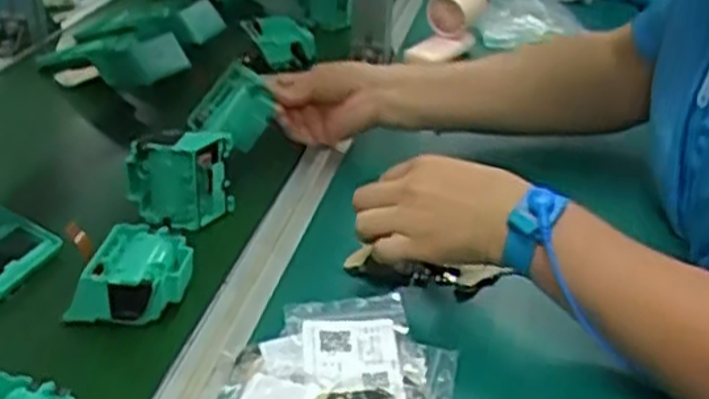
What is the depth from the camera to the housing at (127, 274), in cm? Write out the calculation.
Edges: (79, 276), (192, 276)
True span across the line of sight ~ 7.9 cm
Apparent span = 192 - 79 = 113 px
Focal length ~ 880 px
Distance from the camera = focal length * true span / apparent span = 880 * 7.9 / 113 = 61.5 cm
